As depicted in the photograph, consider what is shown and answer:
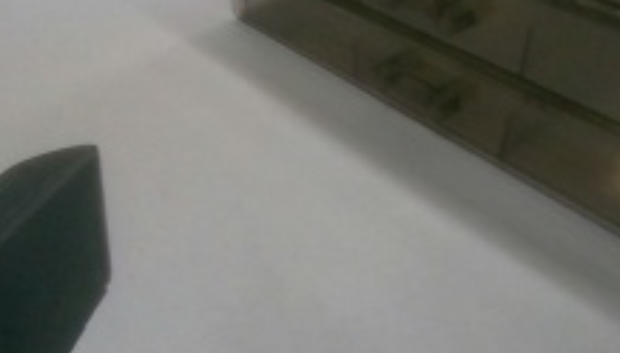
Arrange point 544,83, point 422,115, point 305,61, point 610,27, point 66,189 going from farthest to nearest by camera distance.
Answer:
point 305,61
point 422,115
point 544,83
point 610,27
point 66,189

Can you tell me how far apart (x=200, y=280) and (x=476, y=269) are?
83 millimetres

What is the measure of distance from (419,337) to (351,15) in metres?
0.128

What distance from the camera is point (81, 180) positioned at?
82 millimetres

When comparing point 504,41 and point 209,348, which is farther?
point 504,41

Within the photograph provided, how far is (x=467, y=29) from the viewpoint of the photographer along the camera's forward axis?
201 millimetres

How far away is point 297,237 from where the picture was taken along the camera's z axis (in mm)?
199

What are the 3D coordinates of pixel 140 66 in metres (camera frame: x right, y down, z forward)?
(-0.075, -0.049, 0.275)

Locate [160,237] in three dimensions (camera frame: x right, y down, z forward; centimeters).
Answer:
(-4.7, 1.9, 20.0)

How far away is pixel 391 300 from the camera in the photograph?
182 mm

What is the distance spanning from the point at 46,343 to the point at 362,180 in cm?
15.2

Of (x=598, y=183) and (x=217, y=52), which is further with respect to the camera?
(x=217, y=52)

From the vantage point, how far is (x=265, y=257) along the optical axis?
19.4 cm

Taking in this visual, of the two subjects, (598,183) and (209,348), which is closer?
(209,348)

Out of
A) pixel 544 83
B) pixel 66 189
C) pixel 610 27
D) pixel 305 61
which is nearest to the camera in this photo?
pixel 66 189

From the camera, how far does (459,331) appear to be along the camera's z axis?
17.4cm

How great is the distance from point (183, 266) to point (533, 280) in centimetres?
10.5

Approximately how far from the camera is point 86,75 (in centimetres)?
27.0

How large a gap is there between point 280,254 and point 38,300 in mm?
124

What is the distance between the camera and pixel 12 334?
6.9 centimetres

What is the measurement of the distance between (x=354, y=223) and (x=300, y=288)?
0.031m

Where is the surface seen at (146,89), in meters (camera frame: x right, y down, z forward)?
(-0.069, -0.037, 0.261)

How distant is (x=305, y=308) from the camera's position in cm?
18.0
